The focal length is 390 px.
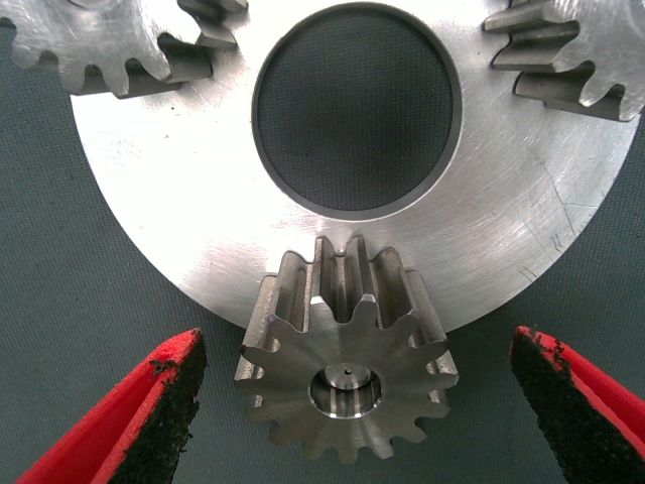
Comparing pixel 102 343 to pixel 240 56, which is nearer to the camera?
pixel 240 56

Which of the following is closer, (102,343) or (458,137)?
(458,137)

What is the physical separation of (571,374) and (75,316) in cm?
13.9

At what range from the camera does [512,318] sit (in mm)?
127

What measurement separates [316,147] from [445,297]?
57mm

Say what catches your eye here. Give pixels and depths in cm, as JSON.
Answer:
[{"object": "larger gear", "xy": [348, 368], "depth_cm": 9.1}, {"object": "round plate", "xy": [181, 212], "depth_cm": 10.1}]

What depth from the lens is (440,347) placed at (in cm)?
8.1

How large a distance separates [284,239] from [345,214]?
0.018m

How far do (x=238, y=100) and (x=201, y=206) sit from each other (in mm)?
29

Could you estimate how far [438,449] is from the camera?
0.150 metres

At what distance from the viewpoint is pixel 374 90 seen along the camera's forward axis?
0.096 metres

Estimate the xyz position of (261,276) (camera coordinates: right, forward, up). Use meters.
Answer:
(-0.019, 0.109, -0.011)

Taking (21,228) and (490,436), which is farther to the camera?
(490,436)

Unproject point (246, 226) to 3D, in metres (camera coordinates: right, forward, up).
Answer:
(-0.022, 0.103, 0.003)

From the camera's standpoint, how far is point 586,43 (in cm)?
6.2

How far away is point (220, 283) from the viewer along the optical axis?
4.34 inches

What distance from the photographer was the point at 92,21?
6.0 centimetres

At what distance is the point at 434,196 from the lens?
101 millimetres
